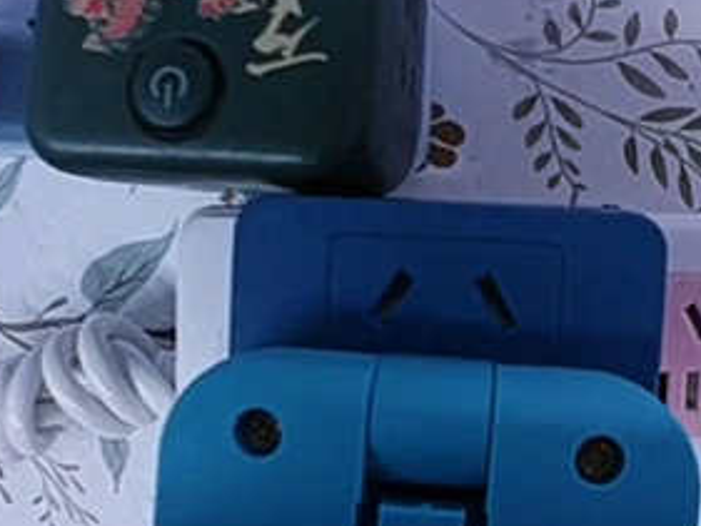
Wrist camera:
1. Estimate the camera's range to the spot at column 527, row 290.
Options: 109 mm | 59 mm
109 mm
2. Let me check the distance from the spot at column 527, row 290 to the spot at column 325, row 439.
Options: 17 mm | 33 mm | 64 mm
33 mm
3. what's the real distance the spot at column 557, row 469 to the spot at column 101, row 280
Options: 37 mm | 152 mm | 310 mm | 75 mm
152 mm
4. In this photo, does the spot at column 557, row 469 lie less than 190 mm from the point the shot was taken from?
Options: No | Yes
Yes
5. Where along the depth axis is the spot at column 582, row 233, counting from the camera?
Options: 56 mm | 207 mm | 398 mm | 108 mm
108 mm
6. I'm wondering how far the spot at column 582, row 233 is from the spot at column 562, row 277.
6 mm
7. I want to know how far the spot at column 562, row 277 is from the camera.
Options: 522 mm | 109 mm | 238 mm | 1145 mm
109 mm
